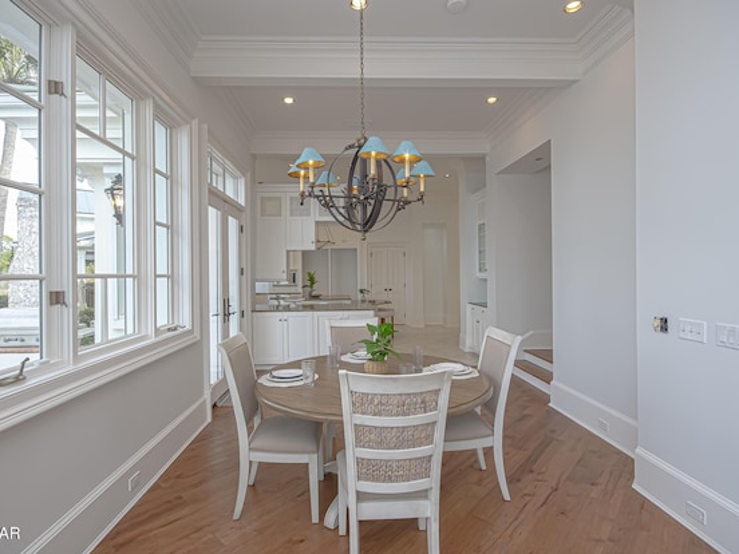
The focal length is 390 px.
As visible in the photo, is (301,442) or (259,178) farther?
(259,178)

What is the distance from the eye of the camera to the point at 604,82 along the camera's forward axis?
10.3 feet

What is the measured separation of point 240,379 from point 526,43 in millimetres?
3402

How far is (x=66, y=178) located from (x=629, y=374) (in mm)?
3730

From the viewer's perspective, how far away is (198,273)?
3212 millimetres

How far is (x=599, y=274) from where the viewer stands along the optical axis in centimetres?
325

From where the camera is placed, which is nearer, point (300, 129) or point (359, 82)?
point (359, 82)

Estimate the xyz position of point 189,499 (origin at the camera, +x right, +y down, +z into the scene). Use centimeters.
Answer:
(-106, 130, 222)

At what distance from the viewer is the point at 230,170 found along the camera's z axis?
446cm

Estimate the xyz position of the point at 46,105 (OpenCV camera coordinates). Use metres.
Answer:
(-1.44, -0.77, 1.64)

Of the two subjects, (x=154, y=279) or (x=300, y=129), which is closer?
(x=154, y=279)

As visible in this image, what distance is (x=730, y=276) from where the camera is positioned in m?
1.87

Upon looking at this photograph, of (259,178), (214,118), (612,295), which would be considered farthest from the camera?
(259,178)

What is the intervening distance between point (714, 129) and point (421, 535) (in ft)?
8.00

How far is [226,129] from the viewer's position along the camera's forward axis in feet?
13.4

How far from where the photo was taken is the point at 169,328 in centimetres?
280

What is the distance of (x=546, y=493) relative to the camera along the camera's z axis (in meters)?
2.37

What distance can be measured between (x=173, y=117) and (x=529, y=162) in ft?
12.9

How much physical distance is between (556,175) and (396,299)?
610 cm

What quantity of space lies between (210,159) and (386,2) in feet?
7.26

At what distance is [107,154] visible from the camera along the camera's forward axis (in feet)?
6.99

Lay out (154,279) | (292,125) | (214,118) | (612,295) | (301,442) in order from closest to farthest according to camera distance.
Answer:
(301,442)
(154,279)
(612,295)
(214,118)
(292,125)

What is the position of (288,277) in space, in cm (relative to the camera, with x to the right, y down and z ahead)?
(-129, 1, 601)
